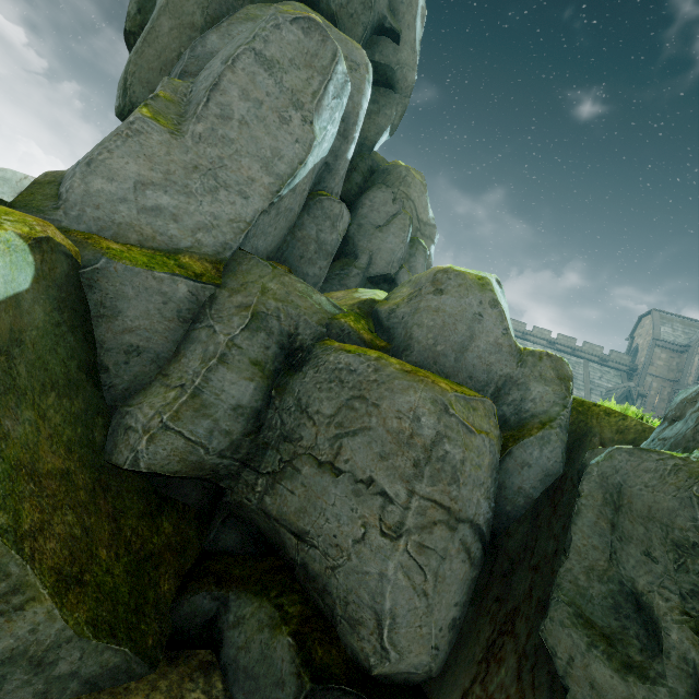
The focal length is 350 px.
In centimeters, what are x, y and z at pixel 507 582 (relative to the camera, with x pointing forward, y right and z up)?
(614, 277, -409)

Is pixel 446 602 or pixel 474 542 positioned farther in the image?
pixel 474 542

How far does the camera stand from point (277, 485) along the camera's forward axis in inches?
258

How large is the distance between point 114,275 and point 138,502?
4.15 meters

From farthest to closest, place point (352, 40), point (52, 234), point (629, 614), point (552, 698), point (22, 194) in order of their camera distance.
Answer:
point (352, 40), point (22, 194), point (52, 234), point (552, 698), point (629, 614)

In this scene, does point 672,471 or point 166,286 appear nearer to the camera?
point 672,471

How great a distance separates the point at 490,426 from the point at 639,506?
2287 millimetres

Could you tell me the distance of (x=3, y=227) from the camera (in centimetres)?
517

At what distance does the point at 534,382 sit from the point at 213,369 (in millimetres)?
6507

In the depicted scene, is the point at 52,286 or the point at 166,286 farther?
the point at 166,286

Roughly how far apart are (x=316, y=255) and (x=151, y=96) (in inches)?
222

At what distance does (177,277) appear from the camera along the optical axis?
686 cm

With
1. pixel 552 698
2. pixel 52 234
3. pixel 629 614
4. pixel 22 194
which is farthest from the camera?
pixel 22 194

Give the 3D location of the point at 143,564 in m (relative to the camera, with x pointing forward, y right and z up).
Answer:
(5.89, -3.47, -3.62)

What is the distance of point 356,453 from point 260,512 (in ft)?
7.64

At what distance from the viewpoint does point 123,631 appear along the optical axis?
16.6 feet

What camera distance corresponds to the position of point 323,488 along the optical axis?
19.9ft

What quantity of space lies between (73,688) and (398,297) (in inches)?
331

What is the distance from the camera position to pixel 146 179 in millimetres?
7531

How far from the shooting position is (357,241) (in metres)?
14.1

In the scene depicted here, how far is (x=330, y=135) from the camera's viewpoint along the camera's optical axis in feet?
35.0

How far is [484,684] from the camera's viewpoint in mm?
5520

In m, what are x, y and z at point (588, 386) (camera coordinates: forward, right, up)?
(39.31, 26.84, -4.12)
